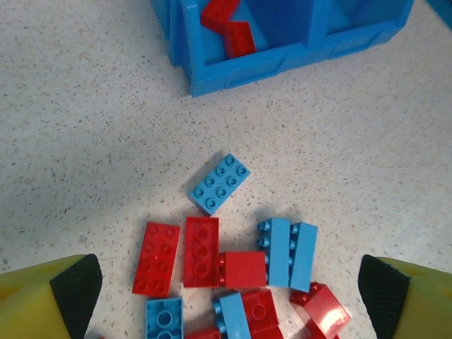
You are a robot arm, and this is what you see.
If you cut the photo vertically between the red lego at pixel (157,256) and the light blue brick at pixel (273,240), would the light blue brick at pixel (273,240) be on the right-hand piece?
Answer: yes
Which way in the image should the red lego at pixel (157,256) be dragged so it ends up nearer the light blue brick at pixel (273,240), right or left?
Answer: right
